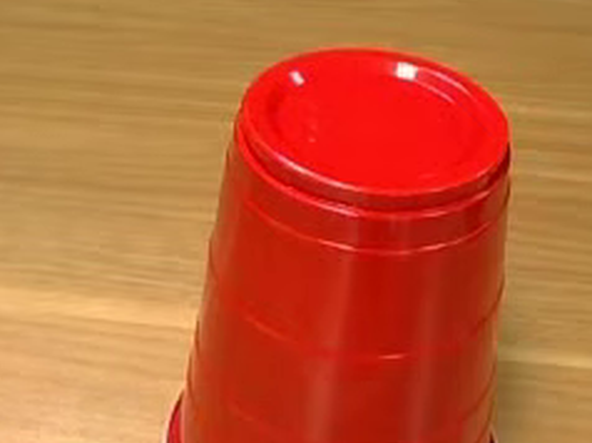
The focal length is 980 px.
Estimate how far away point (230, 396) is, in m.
0.230
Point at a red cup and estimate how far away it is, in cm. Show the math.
Pixel: (329, 434)
Edges: (200, 317), (493, 330)
Size in the image = √((493 − 200)² + (330 − 317)²) = 293 px
Physical size ≈ 7.0 cm
Depth = focal length × physical size / size in the image = 980 × 7.0 / 293 = 23.4 cm
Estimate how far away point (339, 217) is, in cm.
19.9
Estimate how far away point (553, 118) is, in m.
0.448
